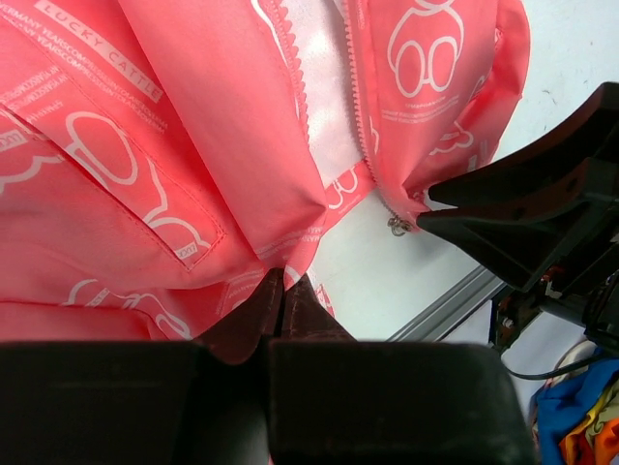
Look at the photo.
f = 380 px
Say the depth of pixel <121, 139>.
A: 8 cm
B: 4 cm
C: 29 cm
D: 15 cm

D

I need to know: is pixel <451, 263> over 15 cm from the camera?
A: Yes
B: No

A

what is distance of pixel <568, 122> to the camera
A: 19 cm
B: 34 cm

A

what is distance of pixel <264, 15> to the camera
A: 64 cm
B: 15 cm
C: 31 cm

B

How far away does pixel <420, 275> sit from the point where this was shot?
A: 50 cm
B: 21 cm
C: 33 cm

C

